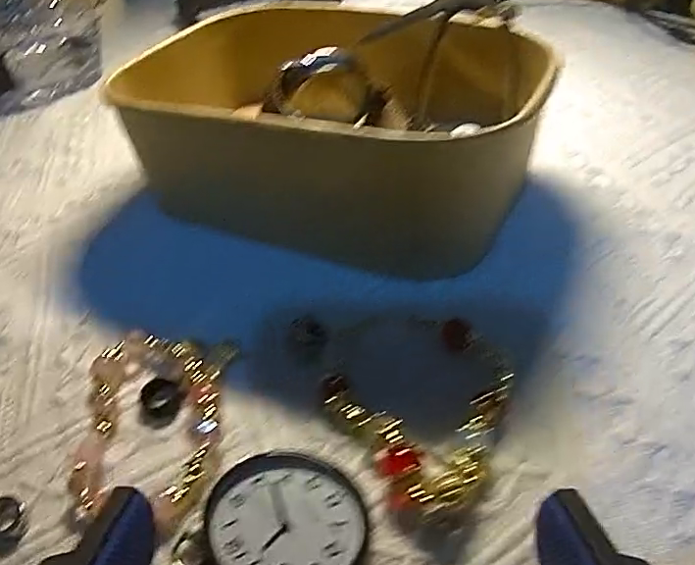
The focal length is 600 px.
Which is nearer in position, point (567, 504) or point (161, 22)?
point (567, 504)

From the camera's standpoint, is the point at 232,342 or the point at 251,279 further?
the point at 251,279

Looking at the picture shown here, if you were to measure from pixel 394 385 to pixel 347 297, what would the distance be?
0.039 m

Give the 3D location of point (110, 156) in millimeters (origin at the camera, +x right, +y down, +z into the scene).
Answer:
(-120, -66, 286)

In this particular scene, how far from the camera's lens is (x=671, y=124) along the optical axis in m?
0.273

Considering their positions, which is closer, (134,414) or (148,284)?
(134,414)

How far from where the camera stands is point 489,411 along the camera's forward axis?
0.509ft

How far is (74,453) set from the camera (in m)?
0.156

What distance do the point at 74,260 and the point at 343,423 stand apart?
0.135 metres

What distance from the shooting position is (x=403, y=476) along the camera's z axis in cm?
13.7

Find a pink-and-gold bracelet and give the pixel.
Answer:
(147, 417)

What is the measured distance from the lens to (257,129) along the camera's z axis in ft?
0.575

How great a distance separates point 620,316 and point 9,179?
0.294 metres

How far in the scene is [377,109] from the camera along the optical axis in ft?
0.808

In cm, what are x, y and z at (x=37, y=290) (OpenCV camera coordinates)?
(-12.0, 0.1, 21.2)

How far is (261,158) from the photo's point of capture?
185mm

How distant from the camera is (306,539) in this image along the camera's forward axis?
12.7 centimetres

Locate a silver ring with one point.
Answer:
[8,521]

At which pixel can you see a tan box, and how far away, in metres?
[322,172], 0.177 metres

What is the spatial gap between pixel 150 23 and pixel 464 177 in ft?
1.360
